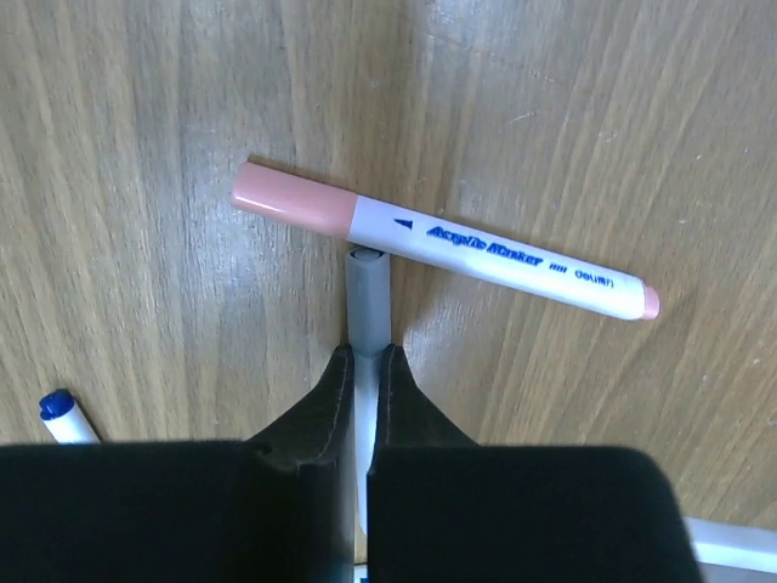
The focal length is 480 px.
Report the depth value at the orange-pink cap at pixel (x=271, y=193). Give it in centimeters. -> 12.1 cm
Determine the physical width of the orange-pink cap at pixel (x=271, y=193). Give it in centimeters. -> 1.2 cm
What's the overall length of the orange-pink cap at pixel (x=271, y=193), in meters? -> 0.031 m
